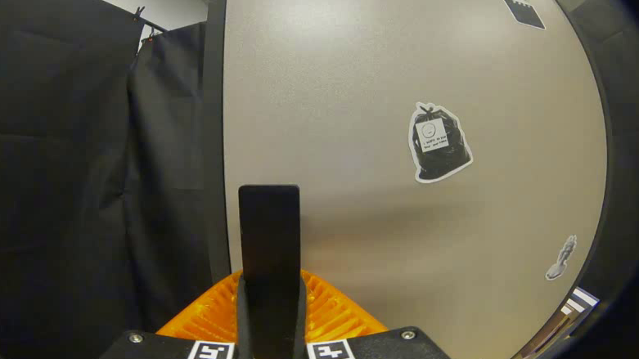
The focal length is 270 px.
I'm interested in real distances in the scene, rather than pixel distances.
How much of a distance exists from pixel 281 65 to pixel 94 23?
3.696 feet

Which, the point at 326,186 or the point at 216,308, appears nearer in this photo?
the point at 216,308

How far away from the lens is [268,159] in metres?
0.146

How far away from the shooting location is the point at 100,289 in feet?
1.606

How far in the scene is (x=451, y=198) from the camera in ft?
0.467

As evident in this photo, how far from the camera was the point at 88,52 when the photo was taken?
1.862 ft

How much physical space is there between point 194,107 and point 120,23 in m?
0.933

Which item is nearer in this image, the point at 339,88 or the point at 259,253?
the point at 259,253

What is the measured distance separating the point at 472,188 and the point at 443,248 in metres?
0.044

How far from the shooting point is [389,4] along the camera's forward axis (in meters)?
0.138

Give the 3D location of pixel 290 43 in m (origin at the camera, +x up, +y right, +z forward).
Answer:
(0.097, -0.015, 0.143)

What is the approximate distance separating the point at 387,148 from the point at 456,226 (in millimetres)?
70

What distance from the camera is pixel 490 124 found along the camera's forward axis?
0.450ft

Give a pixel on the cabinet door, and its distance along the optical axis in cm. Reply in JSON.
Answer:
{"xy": [384, 59], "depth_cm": 14.0}

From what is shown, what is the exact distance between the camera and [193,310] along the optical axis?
9.1 centimetres

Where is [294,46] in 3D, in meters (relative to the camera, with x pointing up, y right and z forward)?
(0.094, -0.013, 0.143)

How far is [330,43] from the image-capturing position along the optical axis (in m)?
0.142
